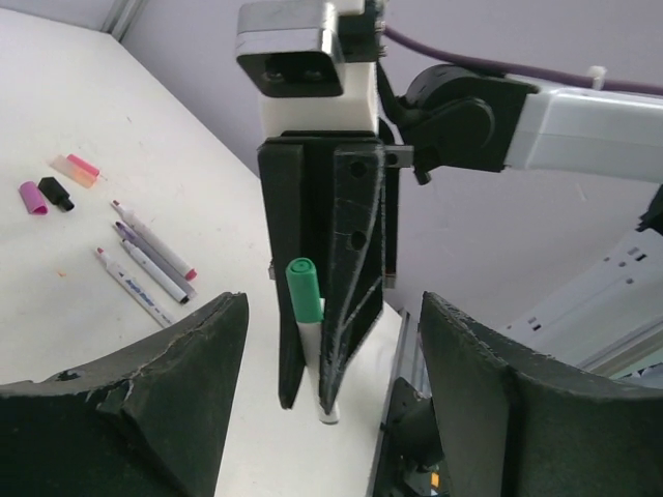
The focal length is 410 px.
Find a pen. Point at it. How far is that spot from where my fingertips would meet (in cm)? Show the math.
Where the fingertips would meet: at (332, 302), depth ~ 14.9 cm
Pen: at (130, 217), depth ~ 40.8 cm
Forward = object depth - fingertip depth = 40.8 - 14.9 = 25.9 cm
Right of the fingertips ~ -20.4 cm
Down from the fingertips ~ -5.3 cm
Total distance = sqrt(forward**2 + right**2 + down**2) = sqrt(25.9**2 + (-20.4)**2 + (-5.3)**2) = 33.4 cm
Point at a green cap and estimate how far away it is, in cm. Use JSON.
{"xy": [300, 273], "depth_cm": 16.8}
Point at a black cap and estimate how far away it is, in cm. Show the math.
Pixel: (52, 188)
Edges: (41, 179), (71, 208)
Span in the image = sqrt((71 - 41)**2 + (208 - 179)**2) = 42 px
Actual span ~ 3.5 cm
Distance = focal length * actual span / span in the image = 410 * 3.5 / 42 = 34.2 cm
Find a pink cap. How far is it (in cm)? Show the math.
Pixel: (28, 191)
Edges: (25, 182), (40, 214)
Span in the image = sqrt((40 - 25)**2 + (214 - 182)**2) = 35 px
Actual span ~ 3.1 cm
Distance = focal length * actual span / span in the image = 410 * 3.1 / 35 = 36.3 cm
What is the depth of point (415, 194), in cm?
68.8
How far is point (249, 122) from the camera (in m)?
0.72
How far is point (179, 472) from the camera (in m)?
0.09
